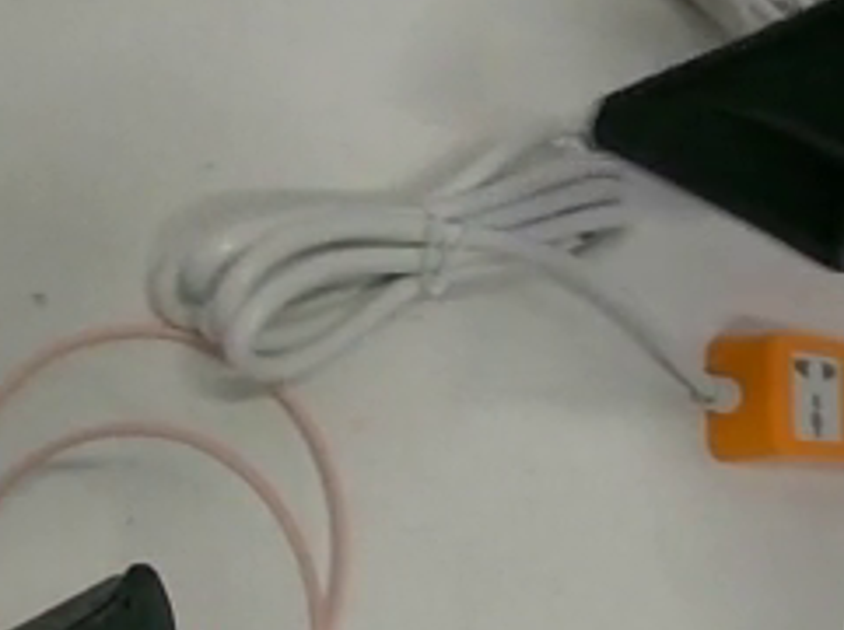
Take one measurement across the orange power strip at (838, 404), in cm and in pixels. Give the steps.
Physical span ≈ 5.0 cm
Opposite edges: (835, 462), (842, 340)
Span in the image = sqrt((842 - 835)^2 + (462 - 340)^2) = 122 px
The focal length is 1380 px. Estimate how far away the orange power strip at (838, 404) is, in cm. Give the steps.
Depth = focal length * physical span / span in the image = 1380 * 5.0 / 122 = 56.6 cm
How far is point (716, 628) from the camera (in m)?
0.54
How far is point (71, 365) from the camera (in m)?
0.34
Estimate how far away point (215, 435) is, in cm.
37.5
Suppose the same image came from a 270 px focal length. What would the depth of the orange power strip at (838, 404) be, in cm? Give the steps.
Depth = focal length * physical span / span in the image = 270 * 5.0 / 122 = 11.1 cm
